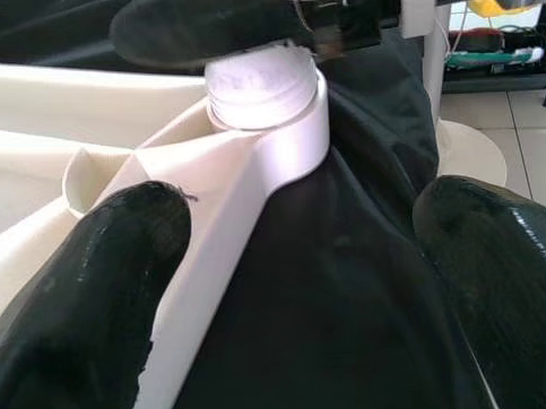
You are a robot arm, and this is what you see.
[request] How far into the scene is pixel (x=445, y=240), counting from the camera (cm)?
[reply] 8.9 cm
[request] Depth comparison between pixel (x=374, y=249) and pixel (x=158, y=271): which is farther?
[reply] pixel (x=374, y=249)
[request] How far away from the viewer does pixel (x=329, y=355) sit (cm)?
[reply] 16.4 cm
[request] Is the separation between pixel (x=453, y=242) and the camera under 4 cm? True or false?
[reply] false
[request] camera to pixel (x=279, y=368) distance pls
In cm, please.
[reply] 16.5 cm
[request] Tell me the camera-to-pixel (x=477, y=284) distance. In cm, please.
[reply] 7.8 cm
